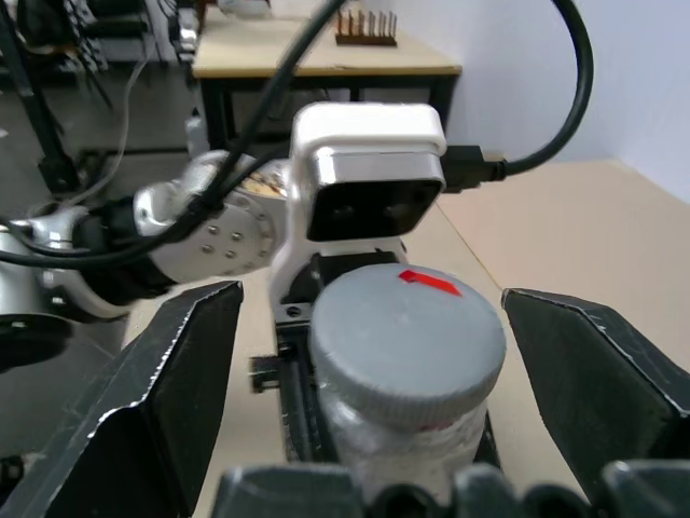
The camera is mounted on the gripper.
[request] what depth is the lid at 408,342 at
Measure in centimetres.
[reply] approx. 9.7 cm
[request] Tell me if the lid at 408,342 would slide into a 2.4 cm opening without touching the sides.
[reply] no
